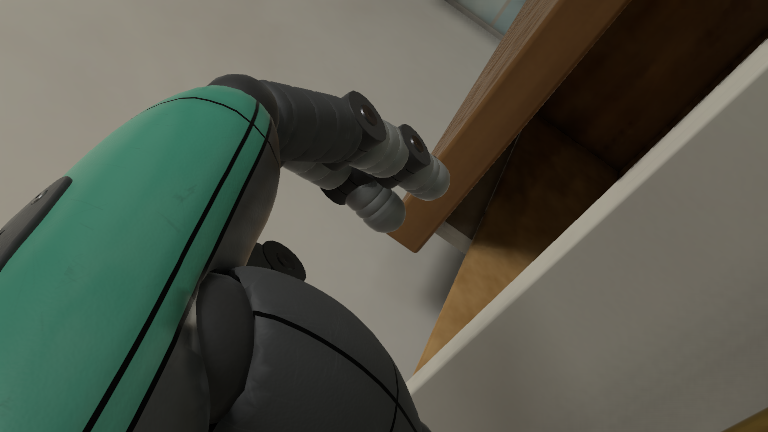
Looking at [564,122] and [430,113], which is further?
[430,113]

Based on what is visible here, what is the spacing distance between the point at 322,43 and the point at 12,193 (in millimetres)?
437

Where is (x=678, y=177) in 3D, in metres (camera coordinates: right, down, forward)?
(0.093, -0.012, 0.221)

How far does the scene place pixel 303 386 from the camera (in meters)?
0.10

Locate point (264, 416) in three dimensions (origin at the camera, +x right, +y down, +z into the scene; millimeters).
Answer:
(-17, 28, 98)

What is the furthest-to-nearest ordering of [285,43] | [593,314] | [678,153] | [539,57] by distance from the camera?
[285,43], [539,57], [593,314], [678,153]

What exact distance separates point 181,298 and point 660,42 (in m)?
0.70

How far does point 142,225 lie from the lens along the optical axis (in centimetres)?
9.6

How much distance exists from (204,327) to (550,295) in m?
0.19

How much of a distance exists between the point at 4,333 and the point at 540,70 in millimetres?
422

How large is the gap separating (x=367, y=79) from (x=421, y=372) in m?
0.58

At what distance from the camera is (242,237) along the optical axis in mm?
111

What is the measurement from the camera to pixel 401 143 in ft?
0.64

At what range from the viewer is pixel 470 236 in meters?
0.61

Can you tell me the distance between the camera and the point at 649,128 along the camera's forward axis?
747 mm

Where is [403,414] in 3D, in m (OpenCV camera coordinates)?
(0.003, 0.032, 0.114)

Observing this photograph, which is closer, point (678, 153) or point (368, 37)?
point (678, 153)

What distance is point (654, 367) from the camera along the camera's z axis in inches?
10.53

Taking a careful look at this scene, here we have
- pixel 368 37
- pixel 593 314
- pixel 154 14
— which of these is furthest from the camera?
pixel 368 37

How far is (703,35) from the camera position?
2.217 feet

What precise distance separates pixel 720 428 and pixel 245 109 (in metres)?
0.24

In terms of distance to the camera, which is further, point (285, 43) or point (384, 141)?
point (285, 43)

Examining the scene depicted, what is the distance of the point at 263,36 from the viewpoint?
816 mm
